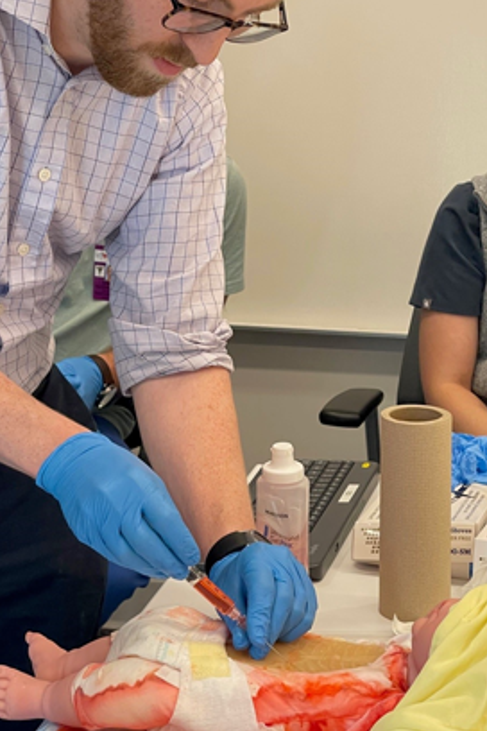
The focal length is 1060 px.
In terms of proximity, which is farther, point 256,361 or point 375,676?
point 256,361

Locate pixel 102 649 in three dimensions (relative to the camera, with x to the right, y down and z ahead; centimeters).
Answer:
(-15, 30, 114)

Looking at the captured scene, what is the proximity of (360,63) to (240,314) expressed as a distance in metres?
0.81

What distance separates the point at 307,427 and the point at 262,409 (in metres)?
0.15

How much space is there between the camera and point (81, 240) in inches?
56.1

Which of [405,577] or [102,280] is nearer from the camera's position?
[405,577]

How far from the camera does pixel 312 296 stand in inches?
123

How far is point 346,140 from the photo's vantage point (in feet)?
9.85

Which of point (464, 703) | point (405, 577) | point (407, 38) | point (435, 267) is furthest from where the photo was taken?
point (407, 38)

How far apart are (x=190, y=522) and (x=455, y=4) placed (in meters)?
1.96

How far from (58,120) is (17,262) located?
19 cm

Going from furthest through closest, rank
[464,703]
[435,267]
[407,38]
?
[407,38]
[435,267]
[464,703]

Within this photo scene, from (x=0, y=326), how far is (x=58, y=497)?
12.2 inches

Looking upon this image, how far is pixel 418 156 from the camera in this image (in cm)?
297

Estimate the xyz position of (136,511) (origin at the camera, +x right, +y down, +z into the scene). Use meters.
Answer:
(-0.11, 0.16, 1.14)

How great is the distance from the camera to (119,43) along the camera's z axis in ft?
4.06

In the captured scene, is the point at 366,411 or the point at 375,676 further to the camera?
the point at 366,411

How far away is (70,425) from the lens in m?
1.20

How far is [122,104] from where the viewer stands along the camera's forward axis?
137cm

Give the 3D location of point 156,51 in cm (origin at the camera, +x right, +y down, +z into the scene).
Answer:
(-10, -37, 123)

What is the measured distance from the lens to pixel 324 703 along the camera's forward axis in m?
1.04

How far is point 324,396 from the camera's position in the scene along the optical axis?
321cm

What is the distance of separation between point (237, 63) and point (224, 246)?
0.66m
